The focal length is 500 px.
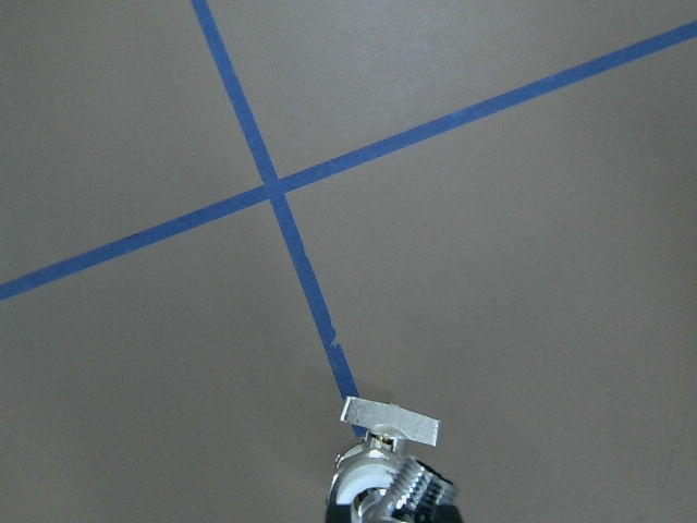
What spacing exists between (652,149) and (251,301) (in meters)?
0.268

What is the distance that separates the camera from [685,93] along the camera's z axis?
0.319m

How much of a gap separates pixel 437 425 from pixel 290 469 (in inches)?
3.82

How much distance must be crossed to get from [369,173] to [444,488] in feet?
0.659

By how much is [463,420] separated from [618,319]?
0.361 ft

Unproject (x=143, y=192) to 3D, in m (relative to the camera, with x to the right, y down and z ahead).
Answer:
(-0.132, -0.043, 0.322)

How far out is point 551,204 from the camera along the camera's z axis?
311mm

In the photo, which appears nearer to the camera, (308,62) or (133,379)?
(133,379)

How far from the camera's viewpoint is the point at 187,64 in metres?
0.335

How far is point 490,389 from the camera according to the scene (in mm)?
295

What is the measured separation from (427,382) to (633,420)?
0.393 feet

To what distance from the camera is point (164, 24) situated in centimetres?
34.1

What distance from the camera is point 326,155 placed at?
32.2 centimetres

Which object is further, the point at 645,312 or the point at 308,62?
the point at 308,62

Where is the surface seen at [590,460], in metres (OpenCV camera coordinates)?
(0.139, 0.115, 0.287)

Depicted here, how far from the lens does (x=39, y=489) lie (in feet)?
0.970

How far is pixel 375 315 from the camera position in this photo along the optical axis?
30.5 cm

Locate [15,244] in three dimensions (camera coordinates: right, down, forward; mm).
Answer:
(-213, -10, 320)

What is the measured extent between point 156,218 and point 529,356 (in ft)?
0.805

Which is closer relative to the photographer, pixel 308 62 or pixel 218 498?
pixel 218 498

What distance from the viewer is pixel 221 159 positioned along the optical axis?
324 mm
